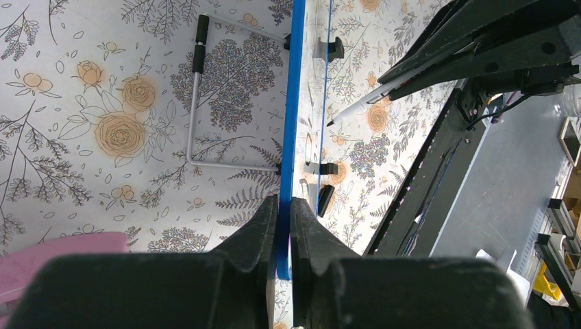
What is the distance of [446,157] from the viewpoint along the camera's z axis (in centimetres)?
52.3

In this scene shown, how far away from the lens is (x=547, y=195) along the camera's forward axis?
0.78 meters

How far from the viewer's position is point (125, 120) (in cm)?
26.1

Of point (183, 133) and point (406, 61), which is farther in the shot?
point (183, 133)

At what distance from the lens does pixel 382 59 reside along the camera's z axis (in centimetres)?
42.9

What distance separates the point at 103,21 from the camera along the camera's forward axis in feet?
0.81

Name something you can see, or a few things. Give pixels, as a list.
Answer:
- thin wire stand (195,103)

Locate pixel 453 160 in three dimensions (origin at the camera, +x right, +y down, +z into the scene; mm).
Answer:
(294, -13, 534)

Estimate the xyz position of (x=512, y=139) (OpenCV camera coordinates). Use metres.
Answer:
(0.494, -0.063, 0.654)

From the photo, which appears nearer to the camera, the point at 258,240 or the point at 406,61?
the point at 258,240

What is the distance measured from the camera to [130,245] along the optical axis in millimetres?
268

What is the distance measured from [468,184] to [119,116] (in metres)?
0.59

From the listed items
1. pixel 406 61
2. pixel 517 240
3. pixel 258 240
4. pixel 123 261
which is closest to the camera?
pixel 123 261

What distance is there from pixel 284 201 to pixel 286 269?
0.100 feet

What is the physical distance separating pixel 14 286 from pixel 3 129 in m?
0.12

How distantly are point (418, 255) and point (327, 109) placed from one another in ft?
0.98

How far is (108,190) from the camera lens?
0.26 meters

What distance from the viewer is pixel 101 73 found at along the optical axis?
0.820ft
